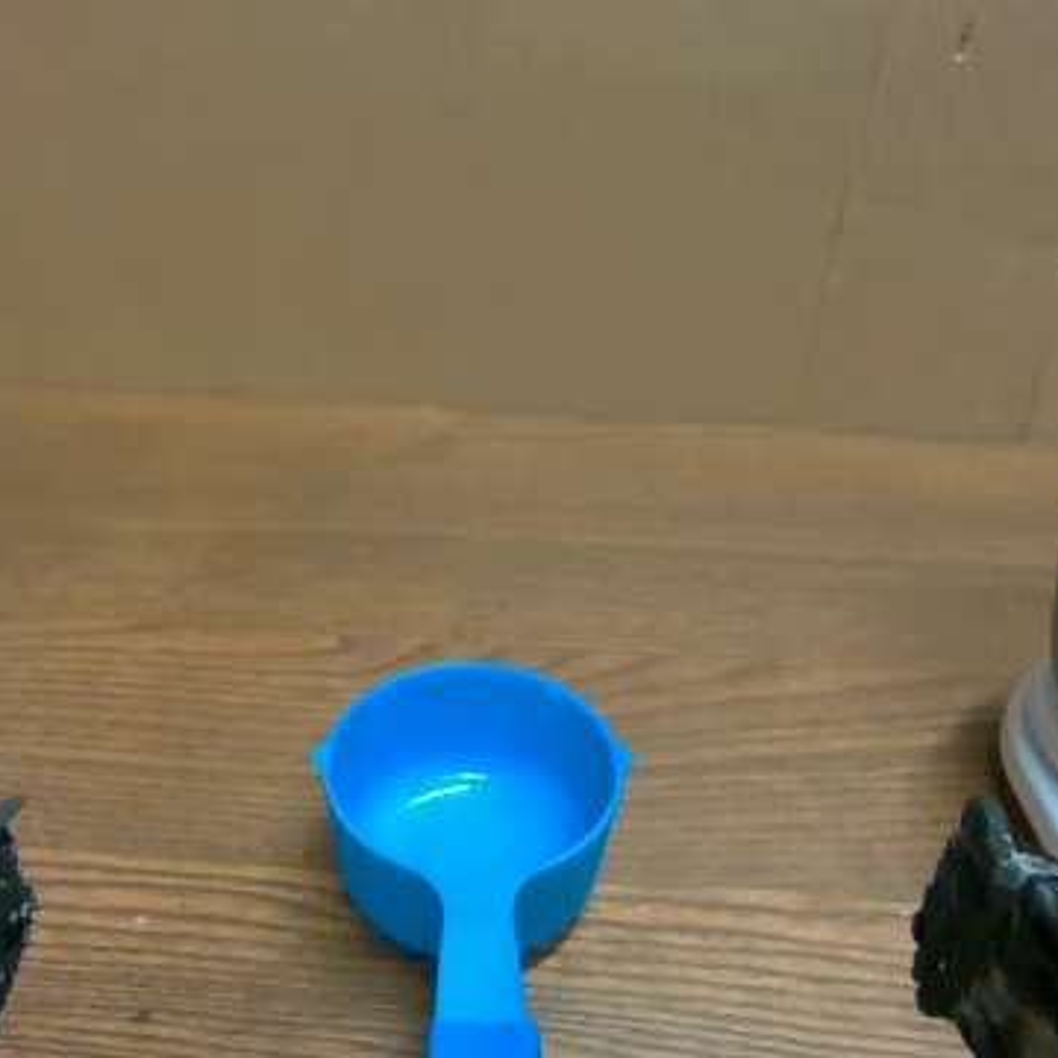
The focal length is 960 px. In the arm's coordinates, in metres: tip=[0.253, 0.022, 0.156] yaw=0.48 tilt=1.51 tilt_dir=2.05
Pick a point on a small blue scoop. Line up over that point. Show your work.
Small blue scoop: pixel (474, 762)
Going straight down, the gripper lands: below the image
Offset right in the image ~ 0.001 m
Offset up in the image ~ 0.173 m
Image right, in the arm's axes = (cos(yaw), sin(yaw)) = (cos(0.48), sin(0.48)) = (0.887, 0.462)
Image up, in the arm's axes = (-sin(yaw), cos(yaw)) = (-0.462, 0.887)
Move = offset right * image right + offset up * image up = 0.001 * (0.887, 0.462) + 0.173 * (-0.462, 0.887) = (-0.079, 0.154) m
Target = tip + move = (0.253, 0.022) + (-0.079, 0.154) = (0.174, 0.176) m
Distance to move = sqrt((-0.079)**2 + 0.154**2) = 0.173 m
Lined up before moving (within 0.02 m)? 0.173 >= 0.02, so no
